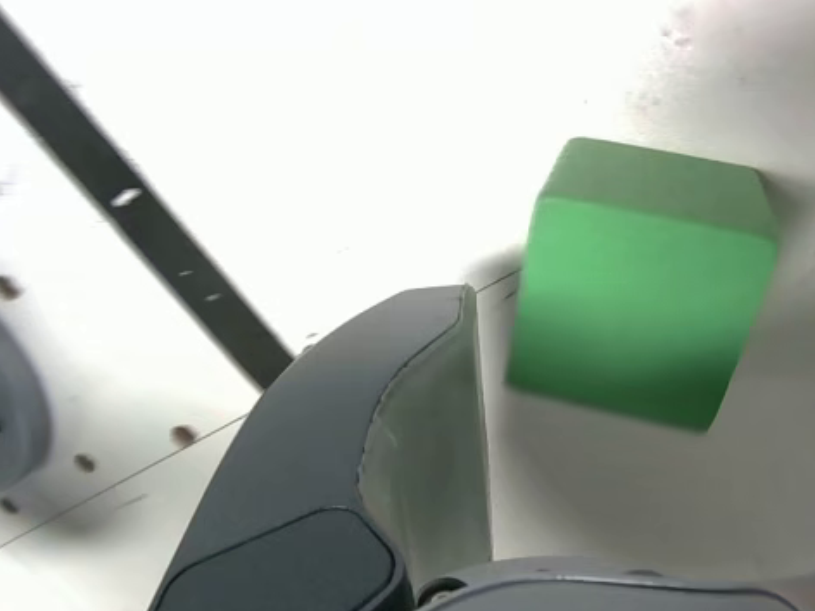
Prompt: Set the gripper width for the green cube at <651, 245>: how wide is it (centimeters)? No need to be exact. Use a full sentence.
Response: The green cube at <651, 245> measures 4 centimeters across.

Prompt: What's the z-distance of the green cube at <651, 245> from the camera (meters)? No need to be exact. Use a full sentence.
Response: From the viewpoint of this photo, the green cube at <651, 245> is 0.11 meters away.

